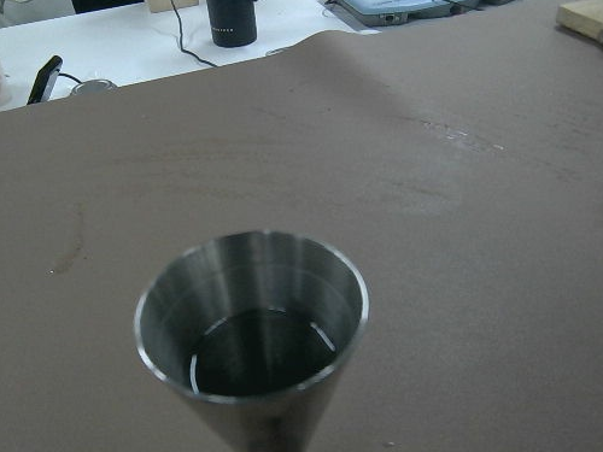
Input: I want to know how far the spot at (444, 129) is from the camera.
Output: approximately 40.7 cm
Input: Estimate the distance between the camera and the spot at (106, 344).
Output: approximately 26.2 cm
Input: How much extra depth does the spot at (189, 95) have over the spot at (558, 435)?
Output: approximately 27.3 cm
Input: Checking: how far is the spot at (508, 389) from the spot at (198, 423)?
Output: approximately 12.7 cm
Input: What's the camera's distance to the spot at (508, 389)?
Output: approximately 22.9 cm
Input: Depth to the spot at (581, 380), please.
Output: approximately 23.1 cm
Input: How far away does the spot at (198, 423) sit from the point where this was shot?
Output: approximately 22.5 cm
